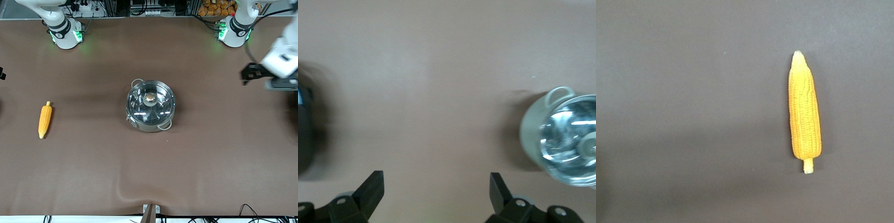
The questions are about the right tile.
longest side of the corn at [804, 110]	21.0 cm
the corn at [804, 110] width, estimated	5.0 cm
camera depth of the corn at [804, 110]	52.9 cm
